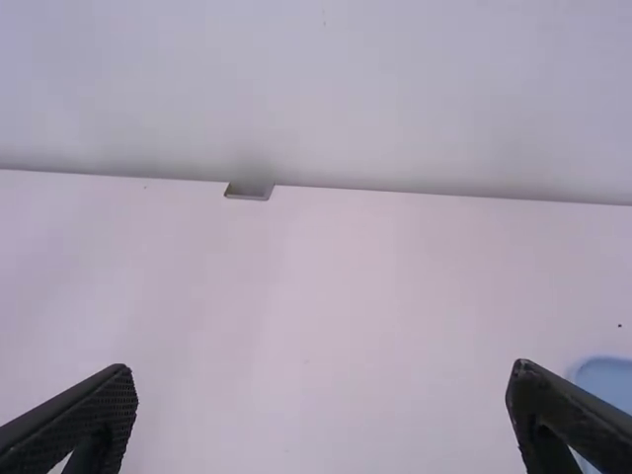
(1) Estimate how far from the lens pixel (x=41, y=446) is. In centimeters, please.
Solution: 6.5 cm
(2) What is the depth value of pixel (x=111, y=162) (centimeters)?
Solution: 58.8 cm
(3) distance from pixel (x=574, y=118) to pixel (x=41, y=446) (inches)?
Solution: 19.2 in
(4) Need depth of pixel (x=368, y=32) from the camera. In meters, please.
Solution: 0.375 m
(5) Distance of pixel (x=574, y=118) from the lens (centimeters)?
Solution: 40.0 cm
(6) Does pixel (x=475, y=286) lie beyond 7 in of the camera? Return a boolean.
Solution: True
